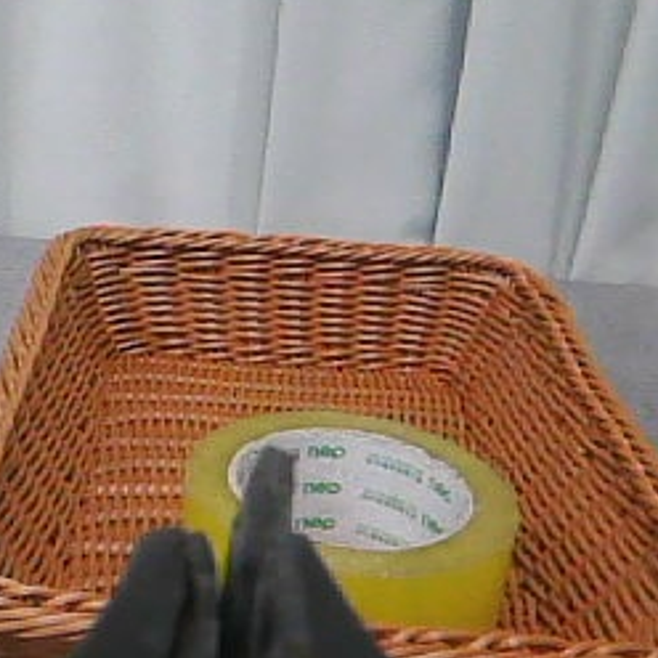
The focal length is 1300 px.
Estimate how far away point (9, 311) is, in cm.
71.2
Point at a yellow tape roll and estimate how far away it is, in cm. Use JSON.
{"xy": [409, 518], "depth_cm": 46.4}
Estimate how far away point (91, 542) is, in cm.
48.2
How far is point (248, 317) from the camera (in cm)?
65.2
